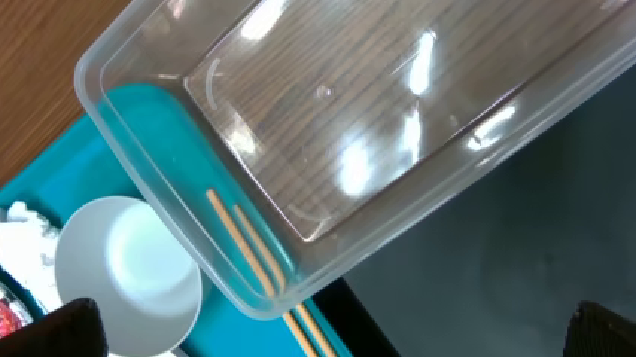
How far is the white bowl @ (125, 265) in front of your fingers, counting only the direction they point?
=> approximately 23.4 cm
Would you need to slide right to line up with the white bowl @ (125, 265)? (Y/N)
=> N
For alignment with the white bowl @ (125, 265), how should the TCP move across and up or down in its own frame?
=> left by 16.4 cm and down by 16.9 cm
